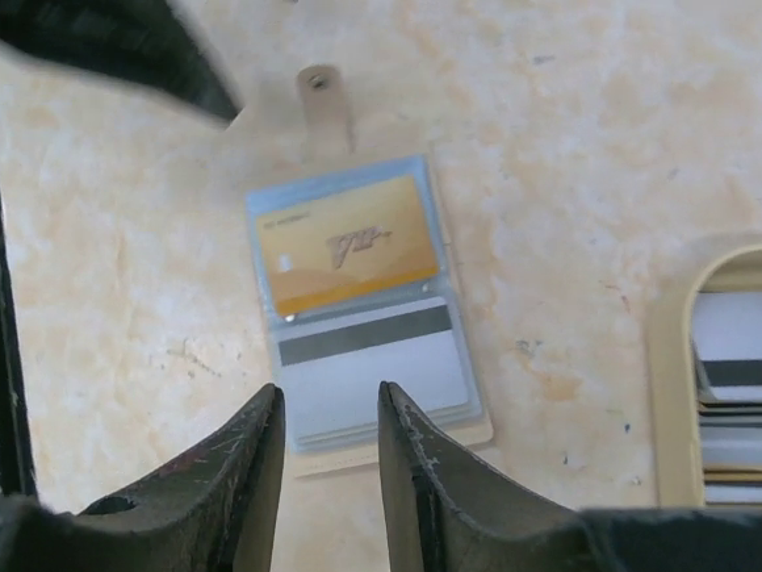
1. In this image, how far are the gripper's fingertips from the dish at (x=669, y=380) (mm)? Roughly is fine.
186 millimeters.
